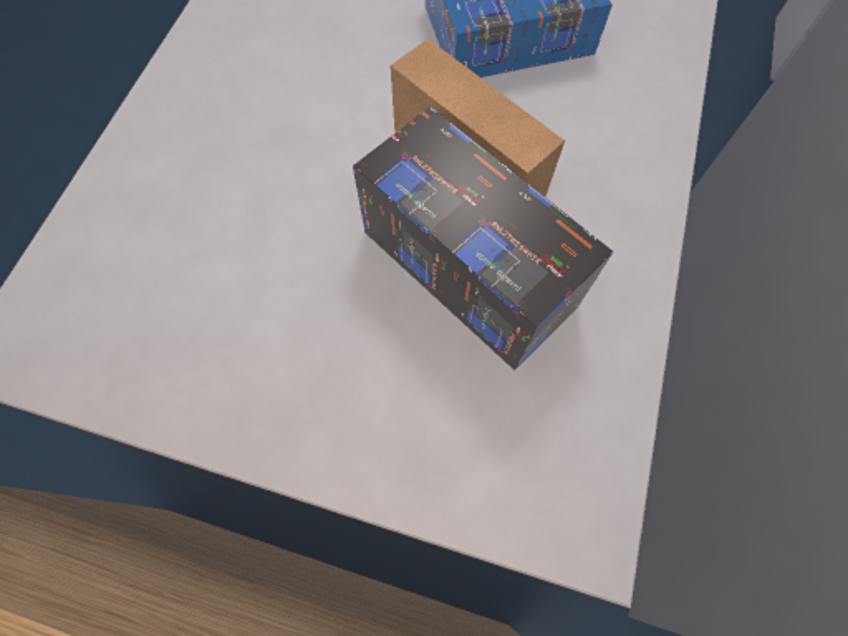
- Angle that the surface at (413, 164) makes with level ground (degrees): 0 degrees
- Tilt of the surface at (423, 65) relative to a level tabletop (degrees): 0 degrees
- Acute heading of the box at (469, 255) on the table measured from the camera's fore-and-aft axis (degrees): 45 degrees
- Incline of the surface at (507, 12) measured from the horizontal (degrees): 0 degrees
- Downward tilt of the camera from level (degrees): 68 degrees
